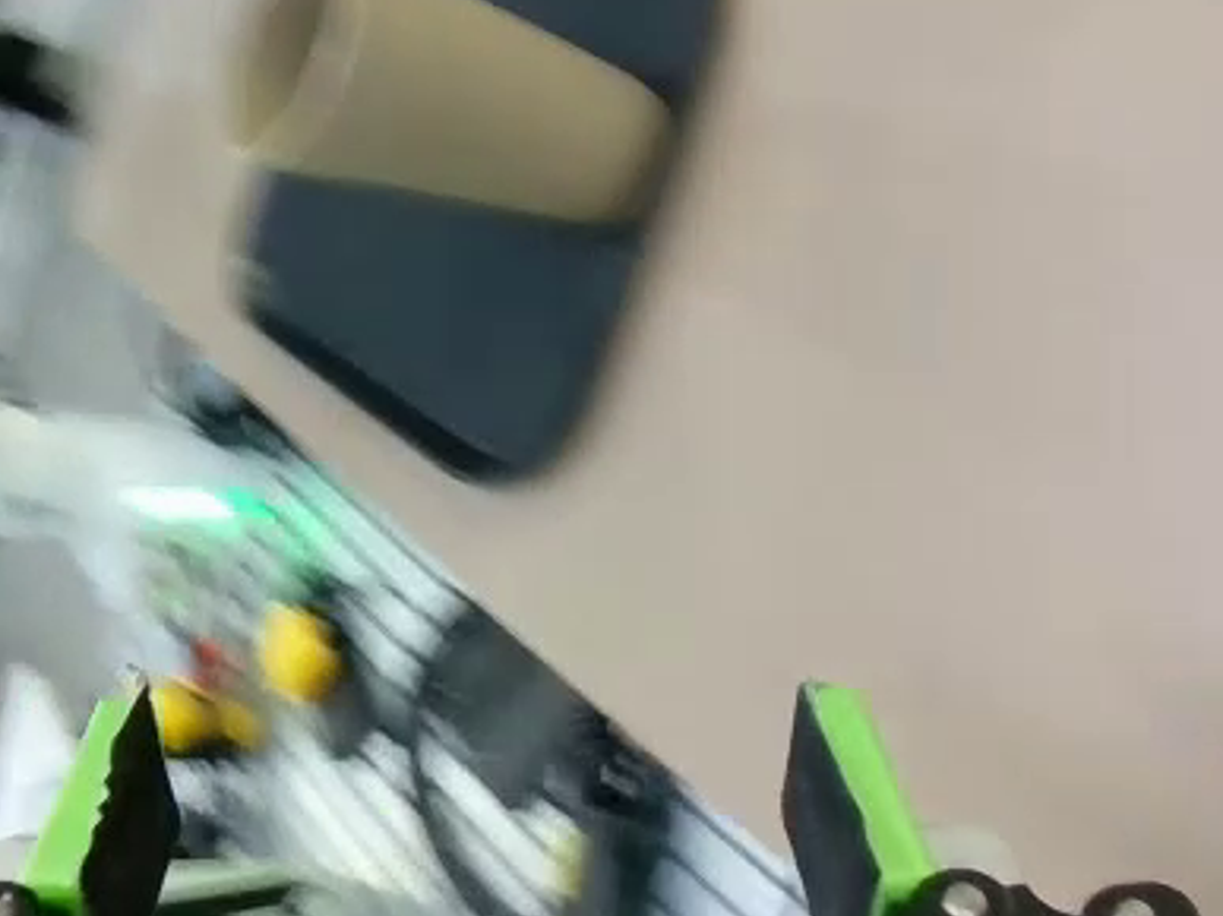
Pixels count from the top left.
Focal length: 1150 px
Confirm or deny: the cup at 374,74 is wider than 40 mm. yes
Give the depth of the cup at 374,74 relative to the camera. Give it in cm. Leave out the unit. 35.9
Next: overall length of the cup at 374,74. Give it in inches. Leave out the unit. 6.6
